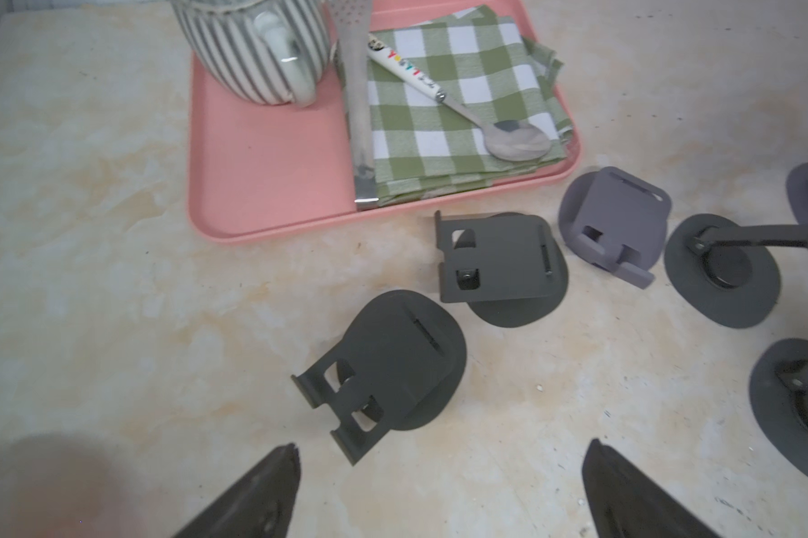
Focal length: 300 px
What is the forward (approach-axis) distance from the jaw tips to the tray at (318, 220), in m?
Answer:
0.164m.
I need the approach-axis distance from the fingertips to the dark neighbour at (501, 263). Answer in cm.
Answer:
12.5cm.
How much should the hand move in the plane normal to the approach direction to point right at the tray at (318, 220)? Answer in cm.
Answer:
Left: 8.7cm / up: 2.3cm.
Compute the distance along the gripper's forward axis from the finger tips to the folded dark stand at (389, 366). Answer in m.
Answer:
0.081m.
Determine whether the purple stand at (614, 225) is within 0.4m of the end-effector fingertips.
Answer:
Yes.
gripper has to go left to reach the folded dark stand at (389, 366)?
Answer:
Yes.
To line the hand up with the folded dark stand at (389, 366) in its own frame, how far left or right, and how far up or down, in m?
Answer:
Left: 0.027m / down: 0.038m.
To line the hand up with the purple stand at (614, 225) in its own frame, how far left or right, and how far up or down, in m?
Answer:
Right: 0.129m / up: 0.024m.
